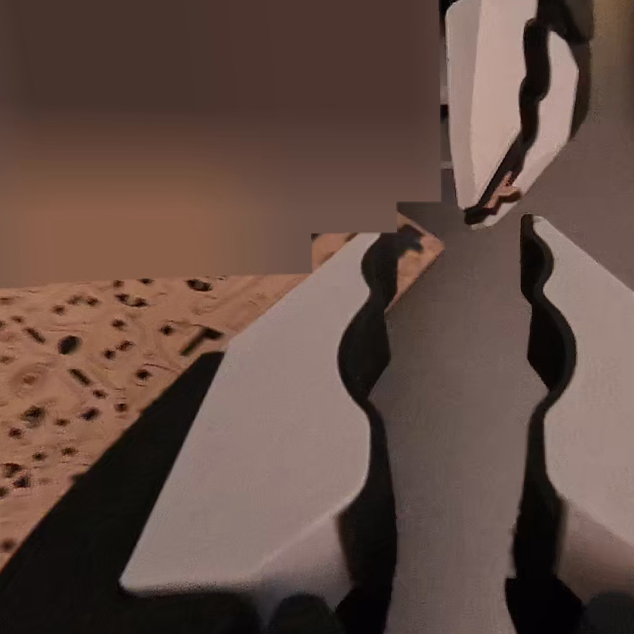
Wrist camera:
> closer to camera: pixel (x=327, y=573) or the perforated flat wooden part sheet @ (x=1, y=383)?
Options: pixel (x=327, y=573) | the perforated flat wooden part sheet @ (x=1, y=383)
pixel (x=327, y=573)
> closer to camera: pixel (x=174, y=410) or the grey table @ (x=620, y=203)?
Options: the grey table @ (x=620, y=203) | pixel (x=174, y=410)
pixel (x=174, y=410)
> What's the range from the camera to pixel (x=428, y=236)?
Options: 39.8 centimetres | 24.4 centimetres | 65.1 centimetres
24.4 centimetres
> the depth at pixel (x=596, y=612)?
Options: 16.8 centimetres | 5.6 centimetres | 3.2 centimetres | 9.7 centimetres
5.6 centimetres
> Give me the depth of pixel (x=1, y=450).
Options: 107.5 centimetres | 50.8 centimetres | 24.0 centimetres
24.0 centimetres
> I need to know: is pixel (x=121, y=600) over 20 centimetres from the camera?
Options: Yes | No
No
